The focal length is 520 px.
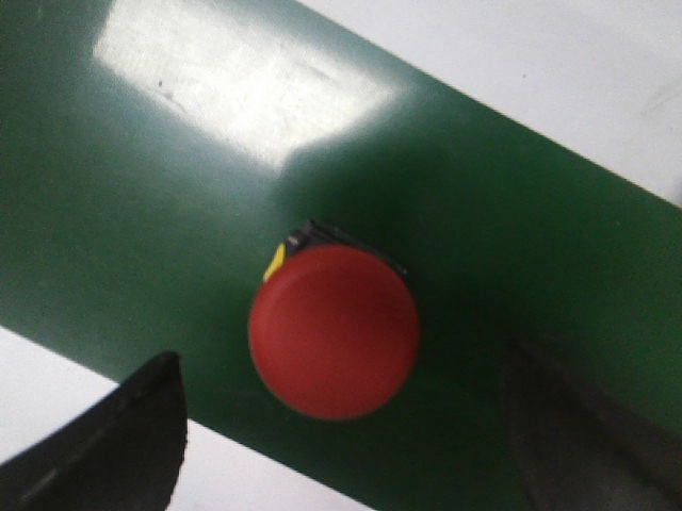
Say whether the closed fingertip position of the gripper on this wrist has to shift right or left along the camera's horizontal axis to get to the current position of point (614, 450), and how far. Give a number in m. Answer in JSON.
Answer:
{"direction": "right", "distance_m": 0.035}

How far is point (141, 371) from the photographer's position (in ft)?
0.336

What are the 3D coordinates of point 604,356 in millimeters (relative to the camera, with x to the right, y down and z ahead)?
(96, 40, 190)

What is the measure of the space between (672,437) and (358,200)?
124 mm

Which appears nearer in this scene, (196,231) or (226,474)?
(196,231)

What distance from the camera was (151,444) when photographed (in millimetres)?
94

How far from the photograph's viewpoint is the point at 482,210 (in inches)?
7.20

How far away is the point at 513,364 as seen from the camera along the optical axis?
107 millimetres

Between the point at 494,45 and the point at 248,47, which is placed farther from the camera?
the point at 494,45

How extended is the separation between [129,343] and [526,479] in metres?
0.145

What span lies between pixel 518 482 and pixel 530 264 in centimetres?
8.2

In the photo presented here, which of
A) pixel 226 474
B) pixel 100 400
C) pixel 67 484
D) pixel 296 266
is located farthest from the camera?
pixel 226 474

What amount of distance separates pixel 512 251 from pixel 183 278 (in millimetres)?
117

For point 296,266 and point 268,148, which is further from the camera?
point 268,148

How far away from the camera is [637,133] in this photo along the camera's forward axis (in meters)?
0.249

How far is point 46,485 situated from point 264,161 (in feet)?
0.428

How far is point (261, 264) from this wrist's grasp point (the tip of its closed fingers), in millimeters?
81

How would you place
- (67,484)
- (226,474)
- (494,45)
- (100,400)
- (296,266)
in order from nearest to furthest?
(67,484)
(100,400)
(296,266)
(494,45)
(226,474)

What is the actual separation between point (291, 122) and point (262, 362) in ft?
0.291

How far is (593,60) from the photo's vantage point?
247mm

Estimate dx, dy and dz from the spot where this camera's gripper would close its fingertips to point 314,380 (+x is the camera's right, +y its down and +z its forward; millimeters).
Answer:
(-8, 0, 7)

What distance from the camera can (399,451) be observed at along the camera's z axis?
195 millimetres

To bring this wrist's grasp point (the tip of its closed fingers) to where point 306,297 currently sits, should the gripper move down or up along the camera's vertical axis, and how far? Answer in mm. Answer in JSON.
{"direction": "up", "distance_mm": 19}

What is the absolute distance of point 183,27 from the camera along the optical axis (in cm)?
17.9

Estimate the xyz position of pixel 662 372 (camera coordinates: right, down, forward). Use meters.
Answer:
(0.117, 0.046, 0.190)

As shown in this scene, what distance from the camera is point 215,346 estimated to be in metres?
0.190

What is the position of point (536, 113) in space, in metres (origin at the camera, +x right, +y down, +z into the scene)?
(0.094, -0.061, 0.248)
